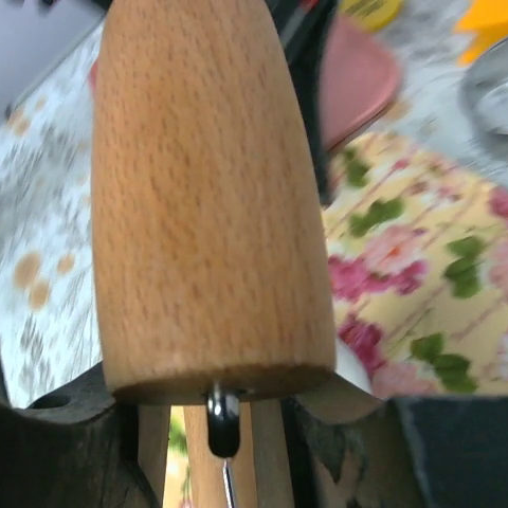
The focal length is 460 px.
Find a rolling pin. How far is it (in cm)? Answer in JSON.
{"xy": [214, 285], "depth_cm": 6.3}
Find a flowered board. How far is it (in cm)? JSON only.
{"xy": [491, 304], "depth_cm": 23.6}
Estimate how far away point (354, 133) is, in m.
0.324
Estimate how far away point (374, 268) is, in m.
0.273
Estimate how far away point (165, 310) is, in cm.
6.3
